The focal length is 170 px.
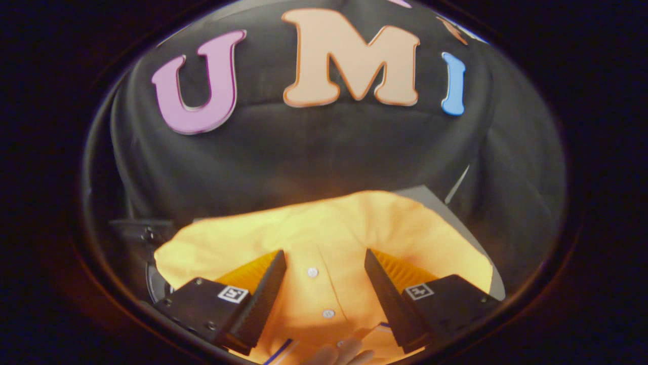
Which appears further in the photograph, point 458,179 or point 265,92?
point 458,179

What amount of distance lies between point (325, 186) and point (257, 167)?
7.80 inches

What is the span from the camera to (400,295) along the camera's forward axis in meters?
0.067

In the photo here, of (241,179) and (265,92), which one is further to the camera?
(241,179)

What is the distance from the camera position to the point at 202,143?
318mm

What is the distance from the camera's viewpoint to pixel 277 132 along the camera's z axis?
1.122 feet

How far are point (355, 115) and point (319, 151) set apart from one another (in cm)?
13.3

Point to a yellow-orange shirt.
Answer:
(324, 228)

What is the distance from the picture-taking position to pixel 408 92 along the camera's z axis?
30.8cm

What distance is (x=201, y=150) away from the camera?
0.330 metres

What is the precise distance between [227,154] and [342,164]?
0.306 metres

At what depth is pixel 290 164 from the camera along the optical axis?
0.408 meters

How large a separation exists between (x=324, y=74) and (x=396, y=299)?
387 millimetres

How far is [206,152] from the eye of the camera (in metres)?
0.337

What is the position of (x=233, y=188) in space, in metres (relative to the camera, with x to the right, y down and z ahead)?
(-0.276, -0.003, 0.425)

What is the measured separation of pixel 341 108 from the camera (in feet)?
1.074

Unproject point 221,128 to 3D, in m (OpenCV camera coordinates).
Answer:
(-0.250, -0.163, 0.305)

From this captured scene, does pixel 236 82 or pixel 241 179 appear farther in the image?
pixel 241 179
